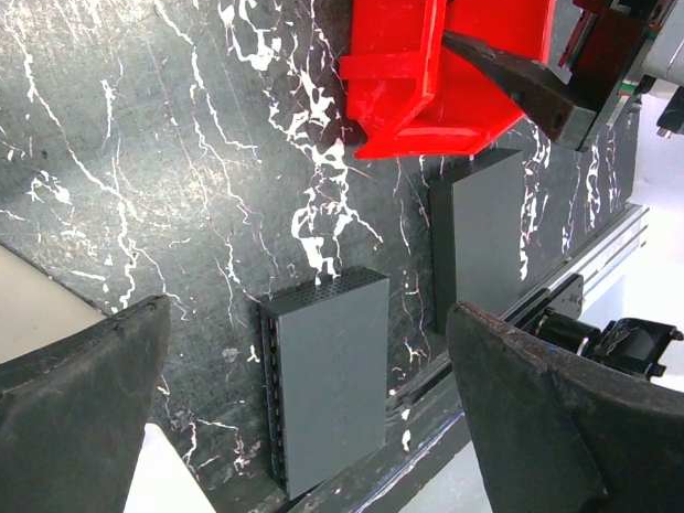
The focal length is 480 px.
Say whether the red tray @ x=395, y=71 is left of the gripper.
Nope

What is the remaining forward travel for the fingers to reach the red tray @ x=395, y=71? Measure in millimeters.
168 mm

